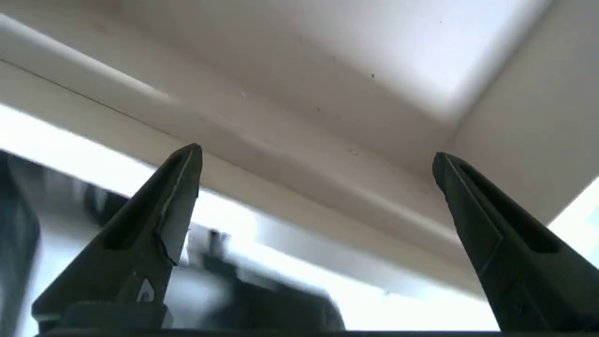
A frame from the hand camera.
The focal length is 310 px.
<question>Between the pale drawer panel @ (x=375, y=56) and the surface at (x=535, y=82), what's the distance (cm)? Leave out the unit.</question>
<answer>12.9</answer>
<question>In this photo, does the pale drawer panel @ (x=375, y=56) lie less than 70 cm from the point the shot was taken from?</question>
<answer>yes</answer>
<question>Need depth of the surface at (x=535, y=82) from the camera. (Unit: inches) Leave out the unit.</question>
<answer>9.6</answer>
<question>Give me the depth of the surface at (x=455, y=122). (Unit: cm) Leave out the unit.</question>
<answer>31.1</answer>
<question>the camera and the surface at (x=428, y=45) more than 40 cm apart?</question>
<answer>no</answer>
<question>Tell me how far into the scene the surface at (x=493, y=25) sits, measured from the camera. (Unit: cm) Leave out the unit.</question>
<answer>27.1</answer>
